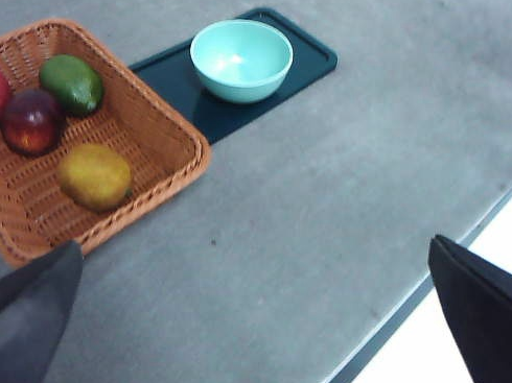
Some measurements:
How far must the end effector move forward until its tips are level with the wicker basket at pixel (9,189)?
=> About 31.3 centimetres
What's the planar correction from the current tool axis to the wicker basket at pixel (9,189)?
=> Left by 24.3 centimetres and down by 13.9 centimetres
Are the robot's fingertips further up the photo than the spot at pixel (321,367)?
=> Yes
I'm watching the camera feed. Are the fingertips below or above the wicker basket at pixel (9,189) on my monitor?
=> Below
